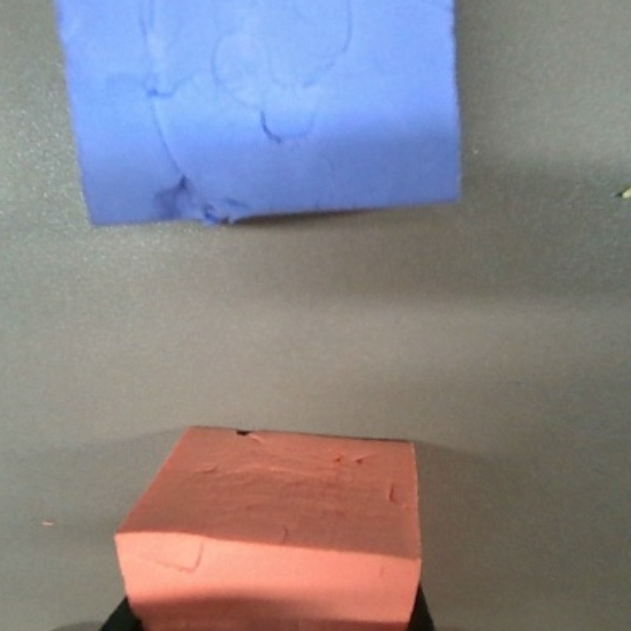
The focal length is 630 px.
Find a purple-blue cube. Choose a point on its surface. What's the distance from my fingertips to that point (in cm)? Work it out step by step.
Where the fingertips would meet: at (281, 617), depth ≈ 16.4 cm
Purple-blue cube: at (269, 91), depth ≈ 9.5 cm
Ahead = object depth − fingertip depth = 9.5 − 16.4 = -6.9 cm
Right of the fingertips ≈ 0.3 cm
Down from the fingertips ≈ -10.6 cm
Distance = √(ahead² + right² + down²) = √((-6.9)² + 0.3² + (-10.6)²) = 12.7 cm
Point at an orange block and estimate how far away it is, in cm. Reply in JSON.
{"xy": [271, 528], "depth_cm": 12.6}
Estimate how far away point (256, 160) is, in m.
0.098
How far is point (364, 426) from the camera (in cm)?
17.2
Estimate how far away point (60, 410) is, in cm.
17.4
